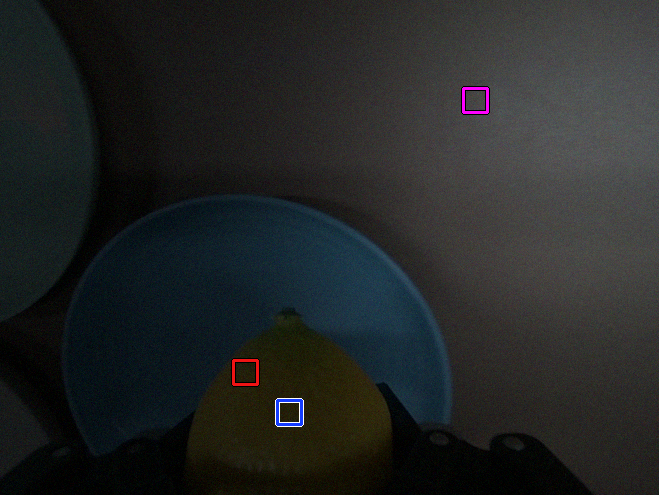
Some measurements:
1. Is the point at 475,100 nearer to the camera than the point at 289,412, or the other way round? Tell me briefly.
The point at 289,412, it seems.
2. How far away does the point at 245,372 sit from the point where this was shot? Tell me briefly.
About 11.2 cm from the camera.
